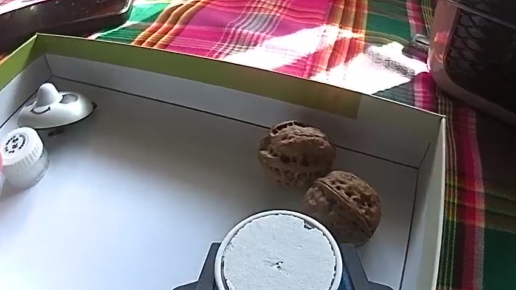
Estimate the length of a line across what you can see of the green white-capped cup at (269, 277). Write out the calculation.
Real size ≈ 3.3 cm
Endpoints: (214, 277), (341, 277)
Size in the image = 341 - 214 = 127 px
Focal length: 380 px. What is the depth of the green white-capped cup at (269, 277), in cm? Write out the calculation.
Depth = focal length × real size / size in the image = 380 × 3.3 / 127 = 9.9 cm
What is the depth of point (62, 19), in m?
0.254
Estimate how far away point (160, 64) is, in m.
0.178
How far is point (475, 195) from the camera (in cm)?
16.5
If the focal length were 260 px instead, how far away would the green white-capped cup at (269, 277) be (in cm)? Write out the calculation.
Depth = focal length × real size / size in the image = 260 × 3.3 / 127 = 6.8 cm
